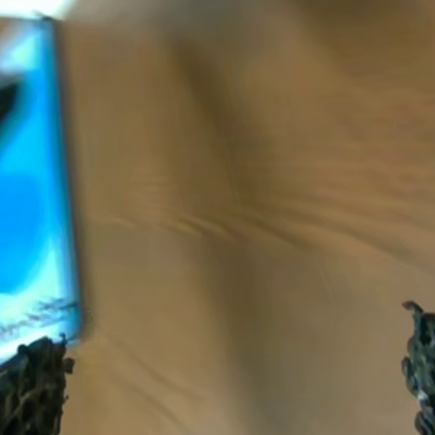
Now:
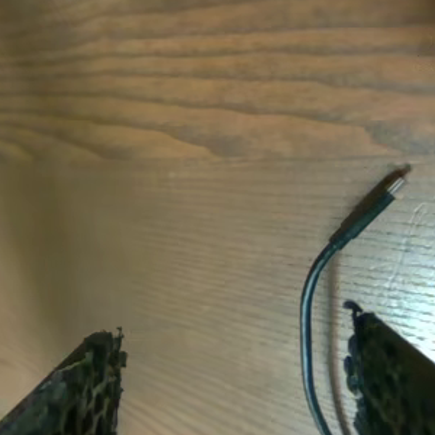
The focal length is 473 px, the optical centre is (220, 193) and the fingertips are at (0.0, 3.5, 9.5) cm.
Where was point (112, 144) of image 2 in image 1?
[305, 237]
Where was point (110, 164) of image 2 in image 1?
[303, 253]
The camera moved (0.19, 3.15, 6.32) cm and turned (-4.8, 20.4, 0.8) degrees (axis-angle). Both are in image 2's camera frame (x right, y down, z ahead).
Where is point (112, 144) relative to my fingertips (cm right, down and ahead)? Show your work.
In image 1: (305, 237)
Lens distortion: small
With the camera's turn undone = (305, 237) rotated by (4.8, -20.4, -0.8) degrees = (135, 197)
Parallax in y = 197 - 144 = 53 px
Pixels from centre = 197 - 193 = 4 px
Depth = (focal length * move down - pixels from centre * move ahead) / parallax = (473 * 3.15 - 4 * 6.32) / 53 = (1489.95 - 25.28) / 53 = 1464.67 / 53 = 27.6 cm
Right of the camera = (x - centre x) * depth / focal length = (112 - 220) * 27.6 / 473 = -6.3 cm
Down from the camera = (y - centre y) * depth / focal length = (144 - 193) * 27.6 / 473 = -2.9 cm
Offset = (right, down, depth) - fingertips = (-6.3, -2.9, 27.6) - (0.0, 3.5, 9.5) = (-6.3, -6.4, 18.1) cm
If I closed now, would that point be between the fingertips? no
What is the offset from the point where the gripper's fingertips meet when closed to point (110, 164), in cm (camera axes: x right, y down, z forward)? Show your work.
In image 1: (303, 253)
Lens distortion: small
With the camera's turn undone = (303, 253) rotated by (4.8, -20.4, -0.8) degrees = (133, 213)
Parallax in y = 213 - 164 = 49 px
Pixels from centre = 213 - 193 = 20 px
Depth = (focal length * move down - pixels from centre * move ahead) / parallax = (473 * 3.15 - 20 * 6.32) / 49 = (1489.95 - 126.4) / 49 = 1363.55 / 49 = 27.8 cm
Right of the camera = (x - centre x) * depth / focal length = (110 - 220) * 27.8 / 473 = -6.5 cm
Down from the camera = (y - centre y) * depth / focal length = (164 - 193) * 27.8 / 473 = -1.7 cm
Offset = (right, down, depth) - fingertips = (-6.5, -1.7, 27.8) - (0.0, 3.5, 9.5) = (-6.5, -5.2, 18.3) cm
If I closed now, would that point be between the fingertips? no
